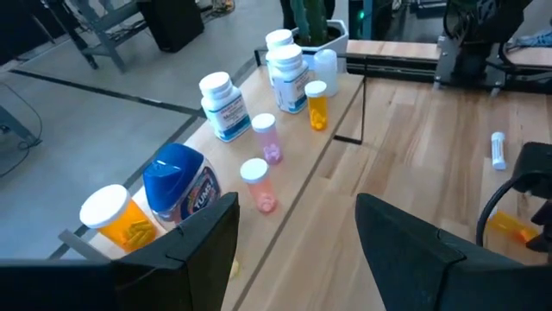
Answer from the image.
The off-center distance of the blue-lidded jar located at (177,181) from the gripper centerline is 98 mm to the left.
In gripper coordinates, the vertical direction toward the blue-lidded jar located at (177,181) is down.
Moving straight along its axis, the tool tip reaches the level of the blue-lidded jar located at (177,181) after 123 mm.
